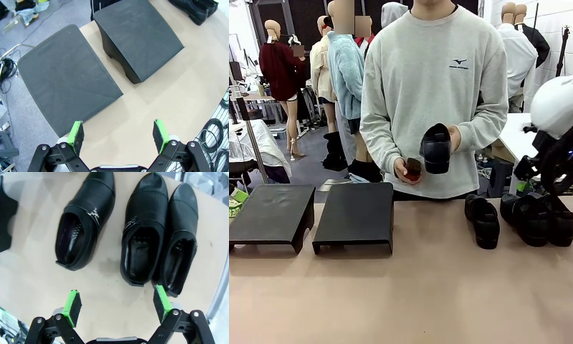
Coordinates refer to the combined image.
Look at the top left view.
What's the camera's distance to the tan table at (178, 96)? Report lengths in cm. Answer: ~41.0cm
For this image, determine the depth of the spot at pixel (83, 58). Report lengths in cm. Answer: ~33.1cm
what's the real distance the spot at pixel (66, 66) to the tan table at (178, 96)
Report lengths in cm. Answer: ~37.0cm
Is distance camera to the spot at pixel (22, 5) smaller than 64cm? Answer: No
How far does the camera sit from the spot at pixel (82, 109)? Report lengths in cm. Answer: ~32.5cm
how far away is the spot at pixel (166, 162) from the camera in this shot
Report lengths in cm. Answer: ~7.3cm
